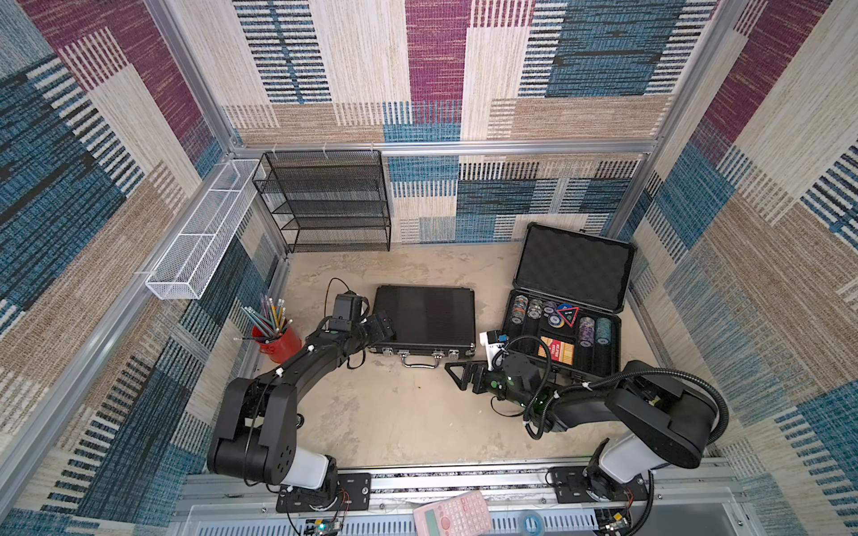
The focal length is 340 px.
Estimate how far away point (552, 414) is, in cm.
65.1
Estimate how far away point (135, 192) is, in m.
0.65
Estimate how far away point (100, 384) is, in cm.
57.8
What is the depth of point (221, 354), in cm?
90.1
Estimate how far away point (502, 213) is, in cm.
117.9
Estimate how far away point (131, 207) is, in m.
0.64
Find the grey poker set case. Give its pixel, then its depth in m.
(567, 298), 1.012 m
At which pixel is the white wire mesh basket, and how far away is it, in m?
(187, 269), 0.717 m
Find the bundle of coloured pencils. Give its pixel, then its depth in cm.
(270, 320), 89.9 cm
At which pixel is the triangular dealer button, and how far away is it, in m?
(569, 315), 1.000 m
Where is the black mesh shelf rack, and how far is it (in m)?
(320, 201), 1.116 m
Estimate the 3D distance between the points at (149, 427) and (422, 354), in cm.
60.6
